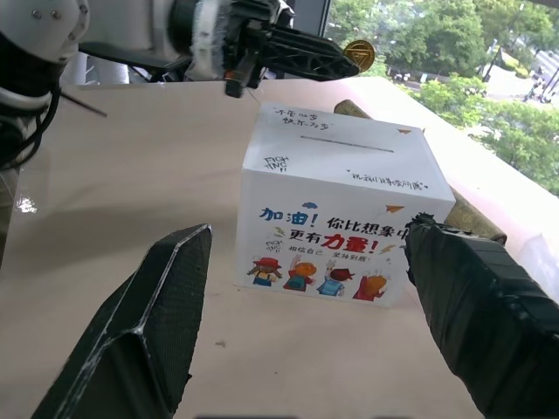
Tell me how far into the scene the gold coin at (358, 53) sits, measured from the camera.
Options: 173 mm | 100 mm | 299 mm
299 mm
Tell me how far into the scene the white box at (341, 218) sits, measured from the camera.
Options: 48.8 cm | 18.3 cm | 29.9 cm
29.9 cm
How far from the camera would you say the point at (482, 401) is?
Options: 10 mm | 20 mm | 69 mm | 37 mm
69 mm
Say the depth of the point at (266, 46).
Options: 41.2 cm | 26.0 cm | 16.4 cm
26.0 cm
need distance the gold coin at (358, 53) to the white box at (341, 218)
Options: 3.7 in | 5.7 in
5.7 in
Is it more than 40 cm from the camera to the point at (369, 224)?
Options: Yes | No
No
